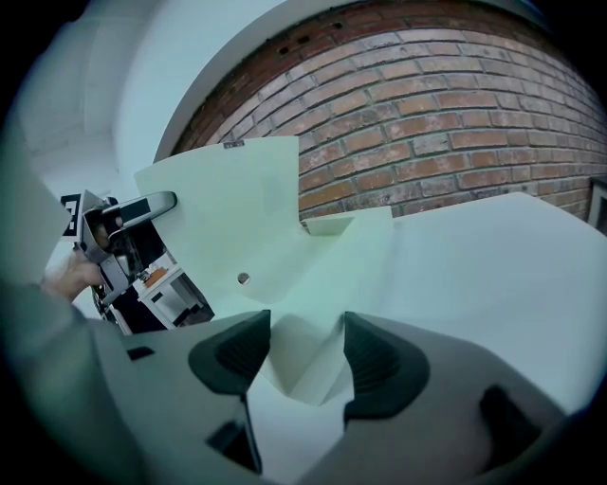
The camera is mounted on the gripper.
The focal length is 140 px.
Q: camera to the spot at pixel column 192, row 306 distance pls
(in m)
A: 1.713 metres
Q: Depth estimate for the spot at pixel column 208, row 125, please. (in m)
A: 0.467 metres
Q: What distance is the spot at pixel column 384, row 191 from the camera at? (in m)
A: 0.389 metres
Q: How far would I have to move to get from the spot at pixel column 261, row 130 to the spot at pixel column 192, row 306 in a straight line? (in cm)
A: 243.5 centimetres
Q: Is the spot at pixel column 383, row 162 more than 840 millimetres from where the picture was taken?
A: No
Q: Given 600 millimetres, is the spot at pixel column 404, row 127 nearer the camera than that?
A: Yes
